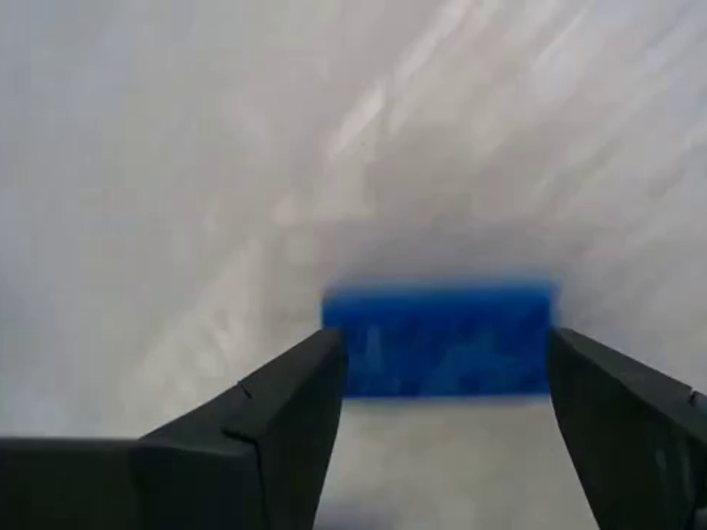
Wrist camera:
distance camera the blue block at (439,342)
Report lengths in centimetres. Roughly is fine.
14 cm
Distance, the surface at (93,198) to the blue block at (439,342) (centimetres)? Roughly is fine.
11 cm
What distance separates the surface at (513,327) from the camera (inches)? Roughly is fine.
5 in
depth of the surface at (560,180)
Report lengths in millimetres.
135 mm
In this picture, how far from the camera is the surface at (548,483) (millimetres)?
152 mm
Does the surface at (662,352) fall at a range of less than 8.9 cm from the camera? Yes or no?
no
